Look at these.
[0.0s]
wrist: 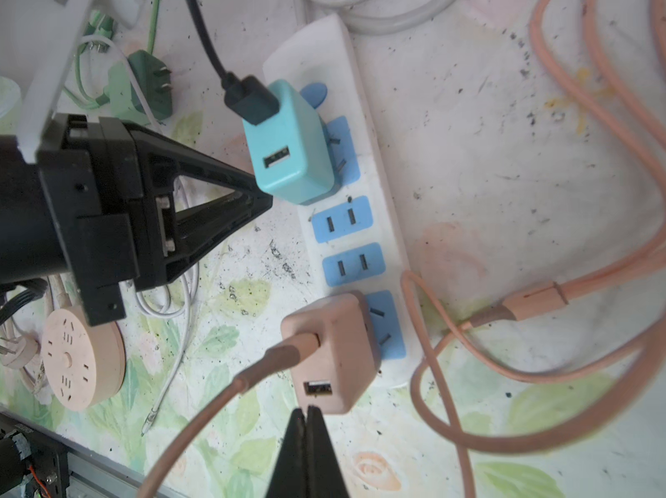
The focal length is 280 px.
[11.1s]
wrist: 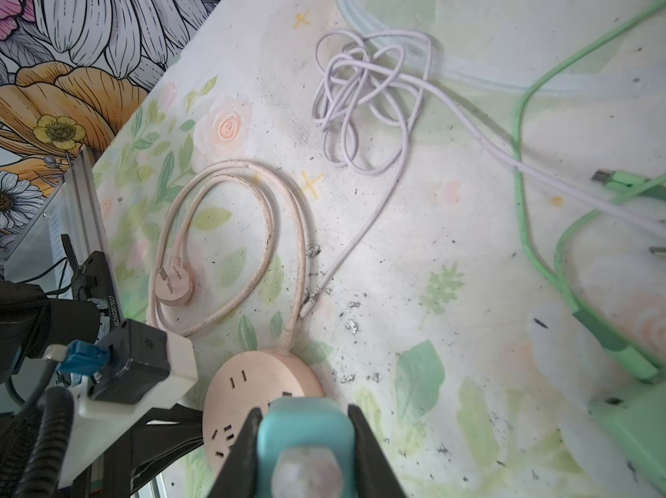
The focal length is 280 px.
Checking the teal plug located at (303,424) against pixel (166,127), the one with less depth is the teal plug located at (303,424).
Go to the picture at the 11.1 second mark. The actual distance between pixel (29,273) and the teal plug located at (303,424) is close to sixty-four centimetres.
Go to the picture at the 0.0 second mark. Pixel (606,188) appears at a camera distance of fourteen centimetres.
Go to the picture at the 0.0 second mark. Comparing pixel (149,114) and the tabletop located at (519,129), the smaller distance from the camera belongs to the tabletop located at (519,129).
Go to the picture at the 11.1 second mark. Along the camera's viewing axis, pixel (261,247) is twenty-seven centimetres out.
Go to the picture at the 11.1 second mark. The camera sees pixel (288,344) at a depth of twenty-three centimetres.
